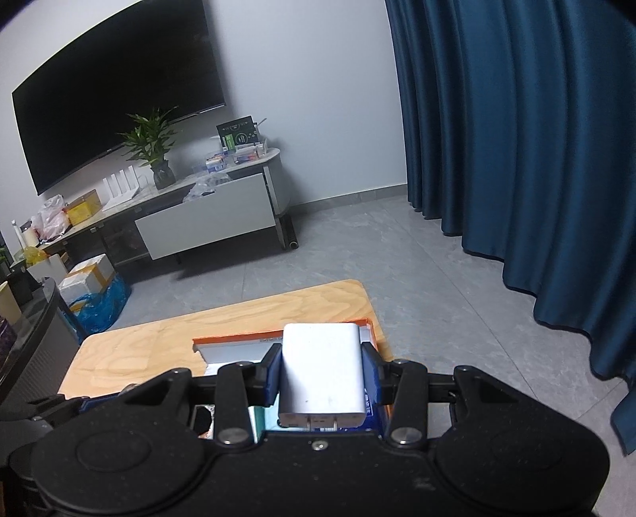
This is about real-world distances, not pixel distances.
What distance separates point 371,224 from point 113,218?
4.229 ft

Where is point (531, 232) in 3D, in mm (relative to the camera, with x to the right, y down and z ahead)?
(660, -148, 747)

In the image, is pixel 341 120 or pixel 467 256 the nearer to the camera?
pixel 467 256

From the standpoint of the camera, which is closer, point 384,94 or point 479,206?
point 479,206

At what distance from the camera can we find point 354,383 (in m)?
0.113

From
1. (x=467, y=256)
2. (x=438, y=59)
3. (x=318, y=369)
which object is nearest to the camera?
(x=318, y=369)

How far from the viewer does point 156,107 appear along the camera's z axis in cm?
111.5

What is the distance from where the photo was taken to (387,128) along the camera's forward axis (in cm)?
143.2

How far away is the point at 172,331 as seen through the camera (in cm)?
44.5

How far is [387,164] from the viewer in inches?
61.28

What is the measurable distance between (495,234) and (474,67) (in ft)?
2.046

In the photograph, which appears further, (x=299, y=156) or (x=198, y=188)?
(x=299, y=156)

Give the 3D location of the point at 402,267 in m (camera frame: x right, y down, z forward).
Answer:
(0.321, -0.046, 1.122)

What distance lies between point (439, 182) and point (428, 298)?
24.98 inches

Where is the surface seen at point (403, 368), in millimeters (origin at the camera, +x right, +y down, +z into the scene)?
(28, 30, 95)

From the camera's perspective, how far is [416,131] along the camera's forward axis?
1229 mm

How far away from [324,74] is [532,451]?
1.596 meters

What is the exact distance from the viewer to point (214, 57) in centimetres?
110.2

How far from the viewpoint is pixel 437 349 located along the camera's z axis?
0.775 m

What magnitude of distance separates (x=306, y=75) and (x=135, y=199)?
1041 mm

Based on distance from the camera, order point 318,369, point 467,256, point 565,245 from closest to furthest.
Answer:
1. point 318,369
2. point 565,245
3. point 467,256

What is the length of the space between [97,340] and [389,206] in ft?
4.870

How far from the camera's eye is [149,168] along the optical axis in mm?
1327
